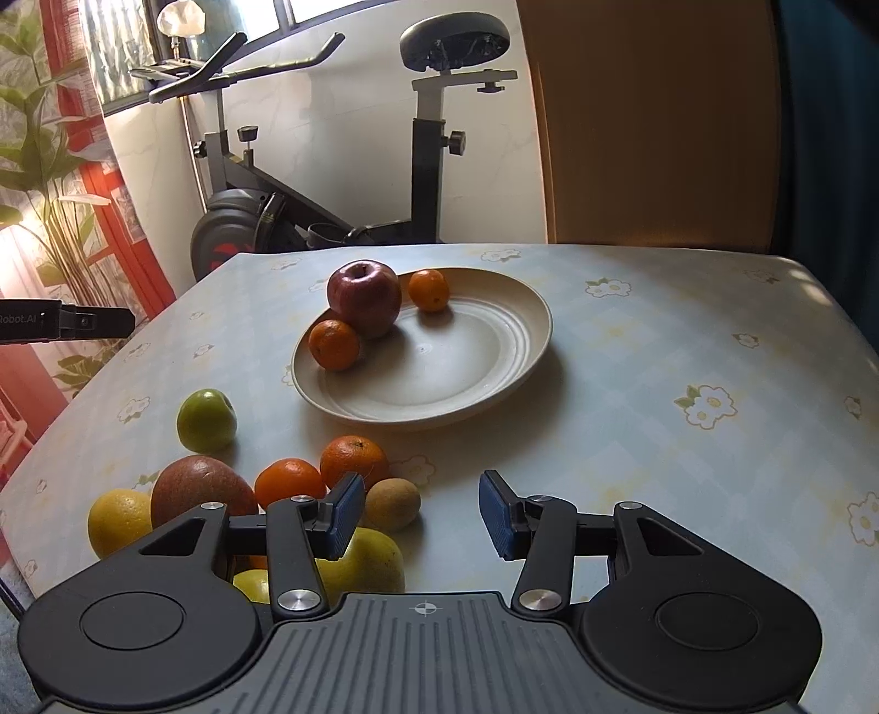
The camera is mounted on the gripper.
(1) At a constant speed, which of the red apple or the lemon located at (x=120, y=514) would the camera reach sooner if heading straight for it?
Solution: The lemon
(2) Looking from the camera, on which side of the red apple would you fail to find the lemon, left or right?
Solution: Right
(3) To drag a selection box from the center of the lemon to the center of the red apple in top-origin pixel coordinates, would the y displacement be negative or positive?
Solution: Negative
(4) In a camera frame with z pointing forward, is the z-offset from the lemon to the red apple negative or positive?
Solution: Positive
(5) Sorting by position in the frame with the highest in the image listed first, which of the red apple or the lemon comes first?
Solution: The red apple
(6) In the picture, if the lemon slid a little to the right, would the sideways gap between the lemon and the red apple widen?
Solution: No
